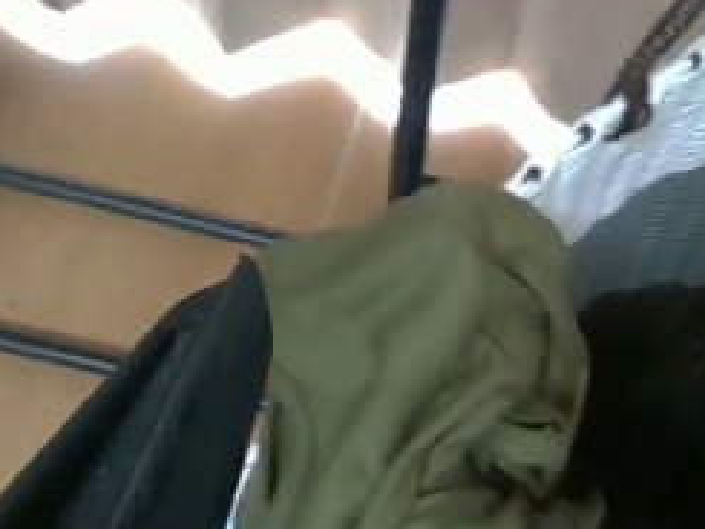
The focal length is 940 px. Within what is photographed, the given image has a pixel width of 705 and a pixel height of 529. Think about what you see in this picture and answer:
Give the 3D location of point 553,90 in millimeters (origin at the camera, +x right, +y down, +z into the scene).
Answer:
(226, -193, 1029)

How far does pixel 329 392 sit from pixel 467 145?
67.8 centimetres

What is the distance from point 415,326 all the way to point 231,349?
219 millimetres

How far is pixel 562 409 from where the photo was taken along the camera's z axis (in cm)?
39.3

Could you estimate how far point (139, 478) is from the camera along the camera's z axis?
0.11 m

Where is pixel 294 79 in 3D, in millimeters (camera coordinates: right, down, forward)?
(-53, -193, 1035)

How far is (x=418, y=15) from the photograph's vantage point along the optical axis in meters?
0.55

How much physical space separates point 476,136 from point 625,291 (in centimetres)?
33.1

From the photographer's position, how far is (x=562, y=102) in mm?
1038

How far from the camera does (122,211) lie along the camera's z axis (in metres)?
0.94

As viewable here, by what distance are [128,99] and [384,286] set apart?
0.71 meters

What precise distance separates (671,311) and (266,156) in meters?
0.44

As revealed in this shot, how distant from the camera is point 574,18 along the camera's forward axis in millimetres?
937

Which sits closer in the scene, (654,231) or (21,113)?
(654,231)

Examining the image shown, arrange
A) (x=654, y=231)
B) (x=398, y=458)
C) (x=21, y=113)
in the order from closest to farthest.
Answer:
(x=398, y=458) < (x=654, y=231) < (x=21, y=113)

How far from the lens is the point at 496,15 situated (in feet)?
3.17

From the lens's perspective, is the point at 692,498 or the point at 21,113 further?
the point at 21,113

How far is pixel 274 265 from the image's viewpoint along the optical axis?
370 millimetres

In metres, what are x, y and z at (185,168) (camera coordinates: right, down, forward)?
(-0.155, -0.092, 0.975)

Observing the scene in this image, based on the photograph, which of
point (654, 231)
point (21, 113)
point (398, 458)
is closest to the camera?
point (398, 458)

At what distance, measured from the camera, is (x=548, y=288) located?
0.40 m

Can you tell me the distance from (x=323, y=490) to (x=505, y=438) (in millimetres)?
72
